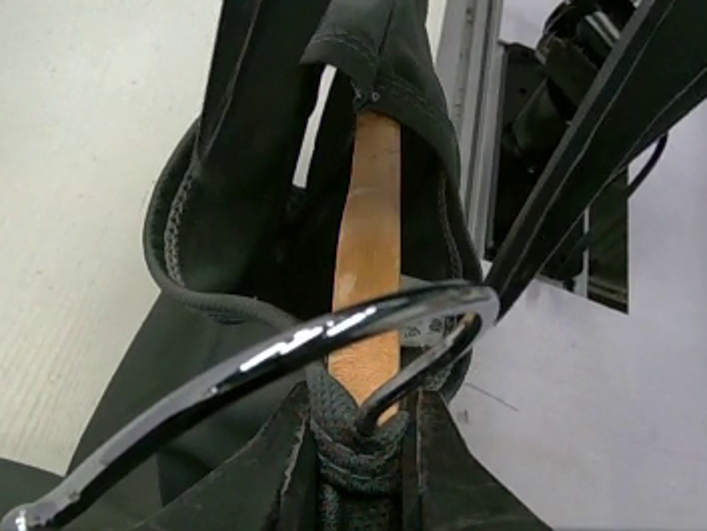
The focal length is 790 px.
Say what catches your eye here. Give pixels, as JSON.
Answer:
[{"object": "tan wooden hanger", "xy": [361, 241]}]

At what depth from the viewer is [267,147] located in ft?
0.48

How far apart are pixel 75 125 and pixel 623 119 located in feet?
1.36

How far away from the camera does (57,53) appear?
494 millimetres

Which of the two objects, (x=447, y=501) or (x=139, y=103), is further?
(x=139, y=103)

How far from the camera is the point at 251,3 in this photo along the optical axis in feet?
0.40

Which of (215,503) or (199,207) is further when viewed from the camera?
(199,207)

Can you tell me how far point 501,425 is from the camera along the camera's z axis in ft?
1.51

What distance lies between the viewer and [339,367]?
0.401 feet

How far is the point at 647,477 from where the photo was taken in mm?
476

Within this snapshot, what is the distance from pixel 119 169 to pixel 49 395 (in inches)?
5.60

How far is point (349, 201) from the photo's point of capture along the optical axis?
0.15 meters

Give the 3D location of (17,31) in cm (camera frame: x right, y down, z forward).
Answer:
(-20.2, -14.0, 49.4)

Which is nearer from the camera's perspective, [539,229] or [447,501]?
[447,501]

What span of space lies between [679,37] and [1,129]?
426mm

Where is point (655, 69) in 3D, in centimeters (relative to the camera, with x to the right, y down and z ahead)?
(4.4, -2.8, 11.3)

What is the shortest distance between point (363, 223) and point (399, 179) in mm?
21

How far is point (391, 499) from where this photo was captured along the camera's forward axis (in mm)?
107
